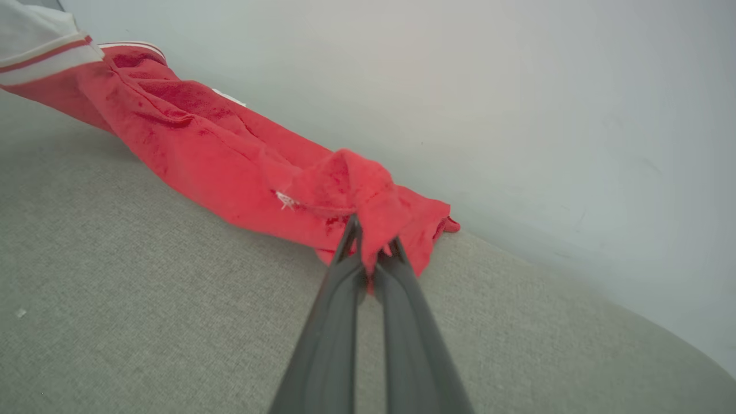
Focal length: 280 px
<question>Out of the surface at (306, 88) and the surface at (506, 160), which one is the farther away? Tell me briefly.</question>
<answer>The surface at (306, 88), it's more distant.</answer>
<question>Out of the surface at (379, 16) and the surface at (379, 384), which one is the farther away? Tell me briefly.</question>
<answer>The surface at (379, 16), it's more distant.</answer>
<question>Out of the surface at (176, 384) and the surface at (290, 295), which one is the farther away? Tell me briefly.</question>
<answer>The surface at (290, 295), it's more distant.</answer>
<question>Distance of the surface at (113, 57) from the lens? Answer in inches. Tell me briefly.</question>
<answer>Roughly 8.5 in.</answer>
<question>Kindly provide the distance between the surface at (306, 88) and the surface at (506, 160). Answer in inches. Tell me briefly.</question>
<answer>About 12.5 in.</answer>
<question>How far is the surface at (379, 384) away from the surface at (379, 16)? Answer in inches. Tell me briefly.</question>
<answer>Estimated: 14.6 in.</answer>
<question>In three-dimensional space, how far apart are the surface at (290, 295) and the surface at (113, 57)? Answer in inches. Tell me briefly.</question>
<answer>Looks like 9.3 in.</answer>
